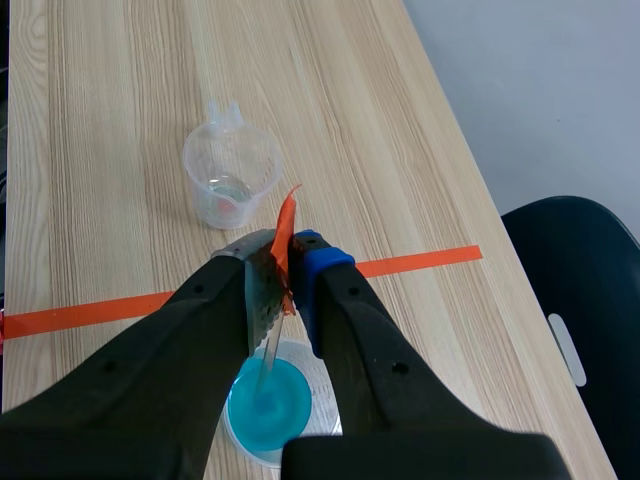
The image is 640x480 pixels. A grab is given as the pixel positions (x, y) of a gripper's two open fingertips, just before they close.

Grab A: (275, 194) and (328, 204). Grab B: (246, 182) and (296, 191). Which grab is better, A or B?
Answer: B

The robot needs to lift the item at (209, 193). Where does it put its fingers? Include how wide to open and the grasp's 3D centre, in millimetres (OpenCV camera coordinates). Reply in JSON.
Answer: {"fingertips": [[254, 157], [284, 163]], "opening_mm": 34, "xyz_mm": [-61, -85, 429]}

